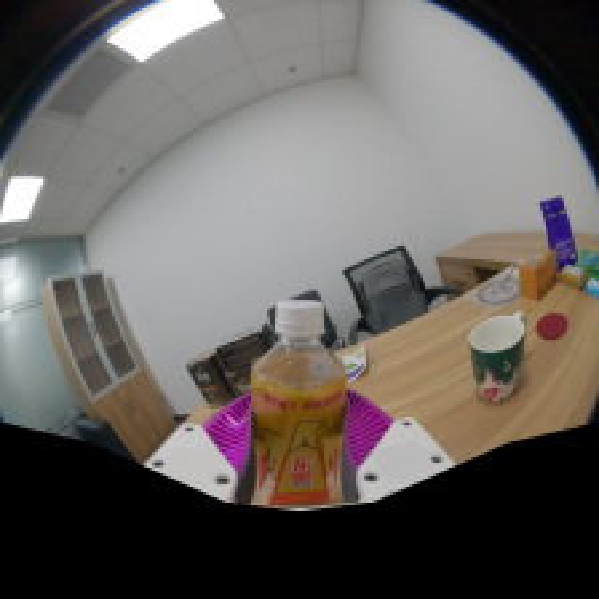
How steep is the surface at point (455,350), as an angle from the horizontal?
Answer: 0 deg
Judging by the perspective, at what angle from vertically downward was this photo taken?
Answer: 83 deg
